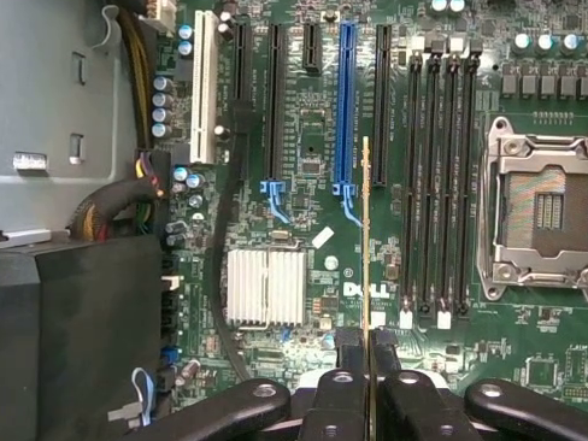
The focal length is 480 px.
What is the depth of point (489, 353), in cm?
27.1
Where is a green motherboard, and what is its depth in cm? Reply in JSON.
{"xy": [553, 341], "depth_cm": 26.8}
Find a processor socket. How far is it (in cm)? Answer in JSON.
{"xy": [548, 217], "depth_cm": 26.3}
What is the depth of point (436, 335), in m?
0.273
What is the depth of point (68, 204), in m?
0.220
